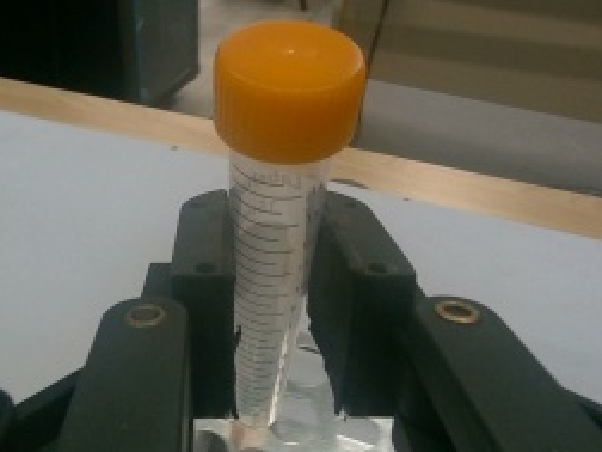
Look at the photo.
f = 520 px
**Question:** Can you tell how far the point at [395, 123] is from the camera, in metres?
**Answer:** Along the camera's viewing axis, the point at [395, 123] is 2.126 m out.

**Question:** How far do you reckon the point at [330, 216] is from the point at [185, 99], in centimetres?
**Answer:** distance from the point at [330, 216] to the point at [185, 99] is roughly 210.7 cm

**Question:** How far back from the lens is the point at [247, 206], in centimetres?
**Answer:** The point at [247, 206] has a depth from the camera of 8.1 cm.

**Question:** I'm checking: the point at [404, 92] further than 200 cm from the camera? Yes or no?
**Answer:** yes

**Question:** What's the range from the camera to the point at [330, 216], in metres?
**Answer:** The point at [330, 216] is at a depth of 0.095 m.

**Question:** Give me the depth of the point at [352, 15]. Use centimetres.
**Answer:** The point at [352, 15] is at a depth of 144.4 cm.

